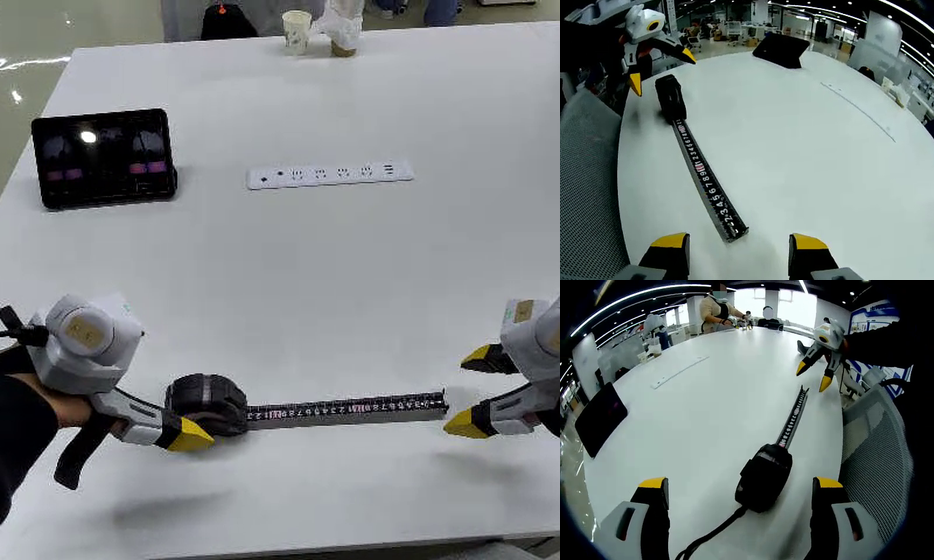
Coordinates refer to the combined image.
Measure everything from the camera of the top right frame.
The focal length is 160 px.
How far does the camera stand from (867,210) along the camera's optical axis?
0.158m

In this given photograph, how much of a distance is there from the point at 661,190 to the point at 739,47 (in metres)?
4.076

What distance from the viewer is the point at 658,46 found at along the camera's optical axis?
0.260 metres

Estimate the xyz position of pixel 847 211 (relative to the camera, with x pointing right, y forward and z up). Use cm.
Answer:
(13.9, 16.2, -9.2)

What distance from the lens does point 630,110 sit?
34.3cm

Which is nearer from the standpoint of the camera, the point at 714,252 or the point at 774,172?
the point at 714,252

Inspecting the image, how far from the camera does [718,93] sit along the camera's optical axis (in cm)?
35.4

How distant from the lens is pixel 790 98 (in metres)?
0.342

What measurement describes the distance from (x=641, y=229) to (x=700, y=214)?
0.086 metres

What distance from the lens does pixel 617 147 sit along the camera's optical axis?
264mm

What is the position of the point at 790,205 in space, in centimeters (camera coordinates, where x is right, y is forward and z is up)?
(5.4, 17.2, -7.9)

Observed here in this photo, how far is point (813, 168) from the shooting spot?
210 millimetres

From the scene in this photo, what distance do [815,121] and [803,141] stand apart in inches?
2.71

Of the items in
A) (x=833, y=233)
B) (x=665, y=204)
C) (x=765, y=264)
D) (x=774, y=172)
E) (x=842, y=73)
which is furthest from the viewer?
(x=842, y=73)

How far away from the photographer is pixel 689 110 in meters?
0.311

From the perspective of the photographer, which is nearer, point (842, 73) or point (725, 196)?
point (725, 196)

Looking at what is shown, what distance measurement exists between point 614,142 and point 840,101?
22.90 inches
